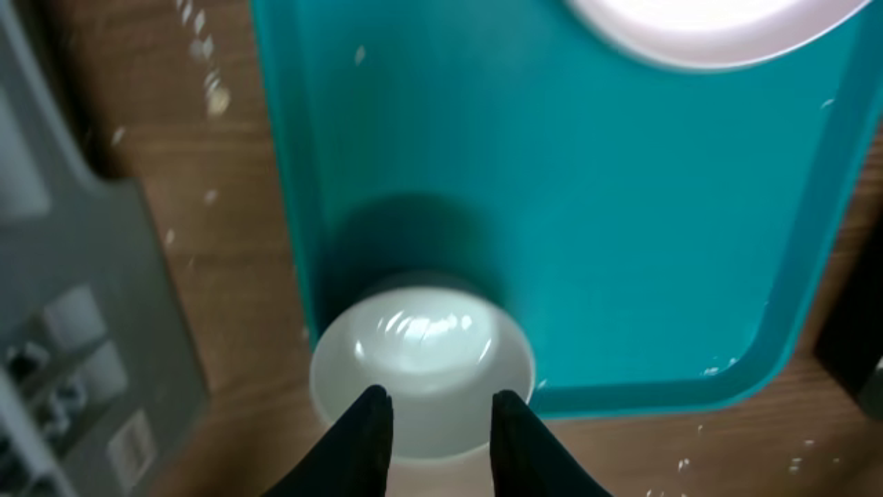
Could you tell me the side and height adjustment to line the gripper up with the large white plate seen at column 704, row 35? right: 12.2 centimetres, up: 7.1 centimetres
